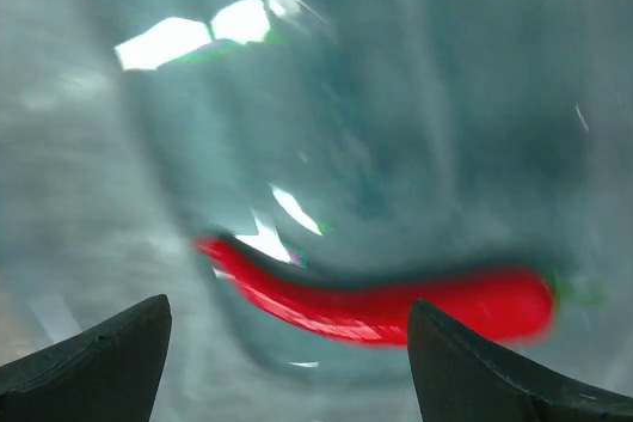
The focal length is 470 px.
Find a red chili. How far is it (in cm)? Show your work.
Location: (501, 303)
Edge pixels: (236, 286), (550, 316)
Size in the image = √((550 - 236)² + (316 - 286)²) = 315 px
Real size ≈ 14.3 cm
Depth = focal length · real size / size in the image = 470 · 14.3 / 315 = 21.3 cm
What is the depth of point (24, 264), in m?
0.27
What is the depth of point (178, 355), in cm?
27.3
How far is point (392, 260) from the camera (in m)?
0.23
